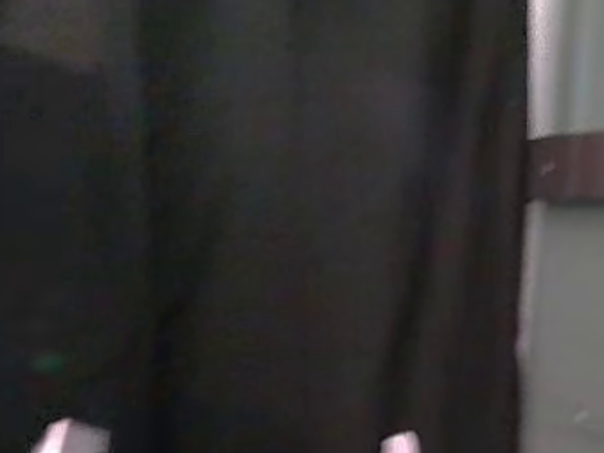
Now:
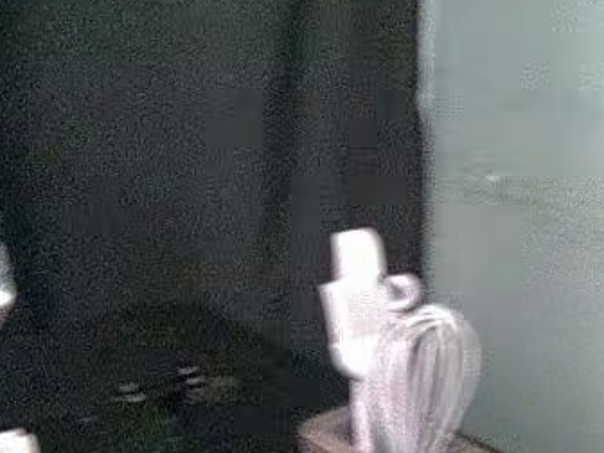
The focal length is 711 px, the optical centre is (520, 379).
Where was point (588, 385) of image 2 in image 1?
out of view
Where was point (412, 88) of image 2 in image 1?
[512, 339]
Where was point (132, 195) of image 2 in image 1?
[259, 423]
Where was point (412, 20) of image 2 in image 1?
[512, 282]
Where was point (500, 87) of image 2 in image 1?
[587, 335]
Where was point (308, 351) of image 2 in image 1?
out of view
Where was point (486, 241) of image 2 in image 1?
out of view
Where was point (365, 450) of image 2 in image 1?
out of view
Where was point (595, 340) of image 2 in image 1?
out of view
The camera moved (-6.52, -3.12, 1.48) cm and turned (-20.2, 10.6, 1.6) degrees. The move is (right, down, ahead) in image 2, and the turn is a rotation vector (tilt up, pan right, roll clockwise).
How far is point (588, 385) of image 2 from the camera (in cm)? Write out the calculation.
In image 1: out of view, so can't triangulate
Depth by eye: about 96.3 cm
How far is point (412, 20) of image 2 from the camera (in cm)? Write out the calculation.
In image 1: (512, 282)
Lens distortion: small
Without the rotation = (512, 282) rotated by (20.2, -10.6, -1.6) degrees = (361, -2)
Disparity in x = 361 - 412 = -51 px
Pixels from centre = 361 - 520 = -159 px
Depth = (focal length * move right - pixels from centre * move ahead) / disparity = (711 * (-6.52) - (-159) * 1.48) / (-51) = (-4635.72 - (-235.32)) / (-51) = -4400.4 / (-51) = 86.3 cm
